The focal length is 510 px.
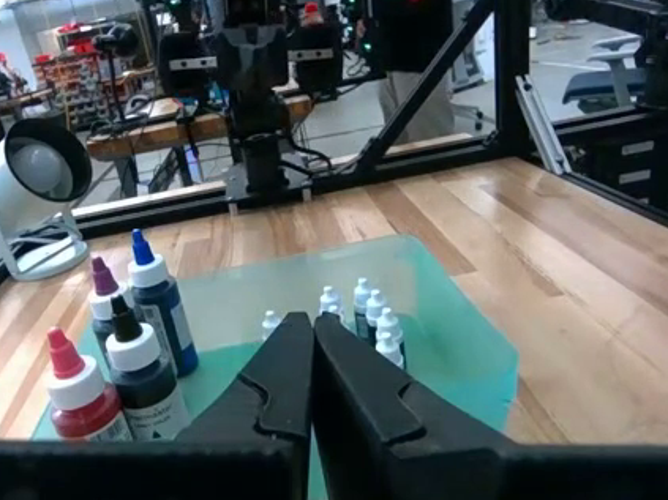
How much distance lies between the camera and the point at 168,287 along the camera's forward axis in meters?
0.361

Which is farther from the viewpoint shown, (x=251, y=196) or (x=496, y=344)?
(x=251, y=196)

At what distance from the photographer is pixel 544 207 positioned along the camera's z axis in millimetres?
615

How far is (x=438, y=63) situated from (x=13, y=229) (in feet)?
2.081

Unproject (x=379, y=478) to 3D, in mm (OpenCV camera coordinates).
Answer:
(5, 28, 63)

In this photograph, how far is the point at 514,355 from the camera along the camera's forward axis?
0.253 meters

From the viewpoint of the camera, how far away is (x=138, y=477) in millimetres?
33

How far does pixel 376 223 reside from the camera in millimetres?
645

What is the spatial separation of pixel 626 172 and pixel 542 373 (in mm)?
628

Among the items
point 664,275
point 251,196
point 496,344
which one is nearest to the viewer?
point 496,344

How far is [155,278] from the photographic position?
0.355m

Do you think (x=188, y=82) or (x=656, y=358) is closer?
(x=656, y=358)

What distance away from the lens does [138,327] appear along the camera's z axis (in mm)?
271

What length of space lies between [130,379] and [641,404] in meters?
0.298

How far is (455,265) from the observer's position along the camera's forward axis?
1.699 ft

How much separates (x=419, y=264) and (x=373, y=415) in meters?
0.340

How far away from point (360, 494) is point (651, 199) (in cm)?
98.3

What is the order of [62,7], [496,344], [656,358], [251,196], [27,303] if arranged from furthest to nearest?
[62,7] > [251,196] > [27,303] > [656,358] > [496,344]

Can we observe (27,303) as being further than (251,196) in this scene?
No

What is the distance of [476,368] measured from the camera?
318 millimetres

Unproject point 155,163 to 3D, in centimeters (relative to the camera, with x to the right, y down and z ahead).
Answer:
(-73.3, -35.7, 202.7)

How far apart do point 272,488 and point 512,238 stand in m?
0.549

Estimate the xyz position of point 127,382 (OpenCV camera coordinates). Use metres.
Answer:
(-0.113, 0.073, 0.267)
